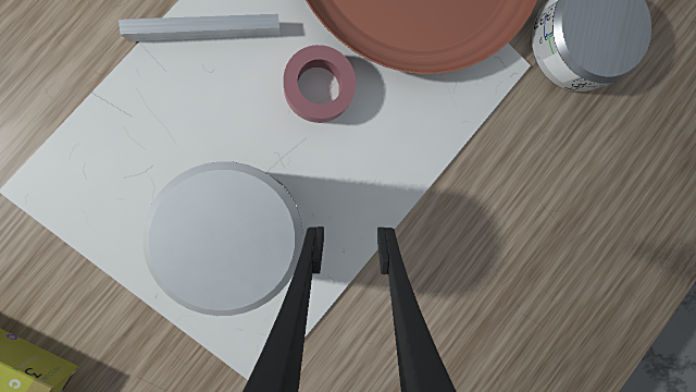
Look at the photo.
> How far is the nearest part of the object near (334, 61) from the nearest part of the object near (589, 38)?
6 inches
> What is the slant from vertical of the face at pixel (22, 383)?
90 degrees
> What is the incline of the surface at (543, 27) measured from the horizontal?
90 degrees
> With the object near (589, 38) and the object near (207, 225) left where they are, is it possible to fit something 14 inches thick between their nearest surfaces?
no
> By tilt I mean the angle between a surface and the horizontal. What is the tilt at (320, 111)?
1 degree
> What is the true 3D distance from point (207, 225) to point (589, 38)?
12 inches
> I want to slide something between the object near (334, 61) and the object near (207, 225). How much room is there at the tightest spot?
2 inches
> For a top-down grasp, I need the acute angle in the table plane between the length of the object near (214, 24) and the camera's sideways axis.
6 degrees
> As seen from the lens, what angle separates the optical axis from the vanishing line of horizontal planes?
81 degrees
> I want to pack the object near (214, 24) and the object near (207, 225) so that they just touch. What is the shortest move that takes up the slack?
4 inches
